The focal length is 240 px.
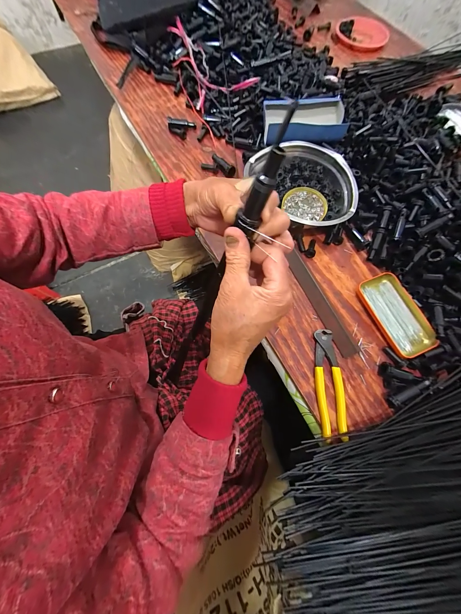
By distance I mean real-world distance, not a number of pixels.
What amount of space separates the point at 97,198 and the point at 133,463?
310 millimetres

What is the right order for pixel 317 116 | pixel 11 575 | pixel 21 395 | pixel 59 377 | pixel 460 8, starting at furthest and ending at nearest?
pixel 460 8, pixel 317 116, pixel 59 377, pixel 21 395, pixel 11 575

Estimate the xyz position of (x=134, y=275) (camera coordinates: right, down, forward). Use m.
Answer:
(-0.525, -0.169, 1.306)

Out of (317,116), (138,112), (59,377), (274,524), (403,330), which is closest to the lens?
(59,377)

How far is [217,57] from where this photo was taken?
622 mm

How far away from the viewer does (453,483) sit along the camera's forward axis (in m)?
0.50

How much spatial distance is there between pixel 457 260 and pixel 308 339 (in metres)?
0.30

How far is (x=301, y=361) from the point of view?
396 mm

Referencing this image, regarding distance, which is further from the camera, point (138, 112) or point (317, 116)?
point (138, 112)

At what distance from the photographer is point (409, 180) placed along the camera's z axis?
46.1 centimetres

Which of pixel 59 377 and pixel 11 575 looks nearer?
pixel 11 575

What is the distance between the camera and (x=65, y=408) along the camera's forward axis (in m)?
0.20

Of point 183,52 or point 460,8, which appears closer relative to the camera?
point 183,52

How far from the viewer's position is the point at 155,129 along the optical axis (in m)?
0.59

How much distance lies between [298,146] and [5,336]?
564 millimetres

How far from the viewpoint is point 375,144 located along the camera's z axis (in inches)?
19.22

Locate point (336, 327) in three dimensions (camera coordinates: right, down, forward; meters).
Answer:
(0.181, 0.035, 0.411)

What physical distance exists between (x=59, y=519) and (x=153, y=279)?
1.23m

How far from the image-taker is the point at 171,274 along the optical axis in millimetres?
1299

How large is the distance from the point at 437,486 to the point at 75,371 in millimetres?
725

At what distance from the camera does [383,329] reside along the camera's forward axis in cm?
41.9

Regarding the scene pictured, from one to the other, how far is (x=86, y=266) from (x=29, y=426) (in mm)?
1350

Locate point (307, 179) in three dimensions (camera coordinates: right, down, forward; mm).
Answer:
(158, -262, 492)
